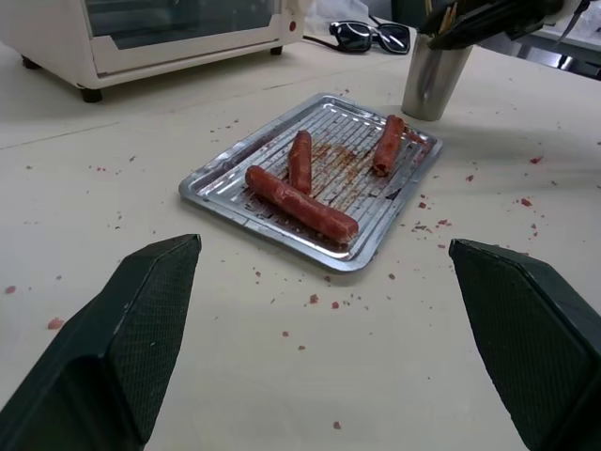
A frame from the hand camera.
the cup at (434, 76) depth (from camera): 15.6in.
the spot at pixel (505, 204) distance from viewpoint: 12.0in.
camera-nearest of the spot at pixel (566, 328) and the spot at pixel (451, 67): The spot at pixel (566, 328).
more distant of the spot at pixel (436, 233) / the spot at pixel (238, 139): The spot at pixel (238, 139).
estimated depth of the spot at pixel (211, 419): 6.1in.
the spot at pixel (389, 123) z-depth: 14.3in.
